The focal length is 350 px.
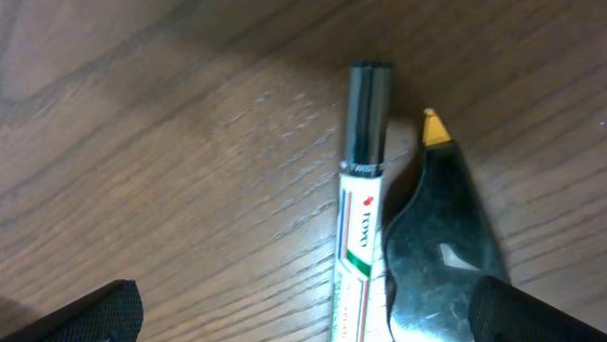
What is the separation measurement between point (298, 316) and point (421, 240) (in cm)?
6.6

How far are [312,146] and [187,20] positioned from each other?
66 mm

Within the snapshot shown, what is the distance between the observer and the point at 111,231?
16.3cm

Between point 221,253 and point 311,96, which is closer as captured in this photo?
point 311,96

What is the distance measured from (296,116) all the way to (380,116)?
3.3cm

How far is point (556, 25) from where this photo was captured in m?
0.11

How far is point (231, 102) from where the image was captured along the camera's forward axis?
0.443 ft

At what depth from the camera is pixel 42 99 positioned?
0.493 ft

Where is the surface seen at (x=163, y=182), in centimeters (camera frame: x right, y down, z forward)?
(-6.0, 0.5, 15.0)

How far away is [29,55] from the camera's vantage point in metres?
0.15

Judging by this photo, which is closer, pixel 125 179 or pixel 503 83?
pixel 503 83

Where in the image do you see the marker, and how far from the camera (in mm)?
(359, 221), 123 mm

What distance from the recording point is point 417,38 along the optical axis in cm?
11.7

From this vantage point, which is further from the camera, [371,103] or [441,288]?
[441,288]

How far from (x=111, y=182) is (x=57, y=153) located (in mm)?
28

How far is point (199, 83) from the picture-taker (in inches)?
5.33

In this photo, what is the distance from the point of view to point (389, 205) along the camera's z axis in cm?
13.4

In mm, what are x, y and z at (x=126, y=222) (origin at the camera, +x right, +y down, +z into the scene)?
(-81, 24, 160)
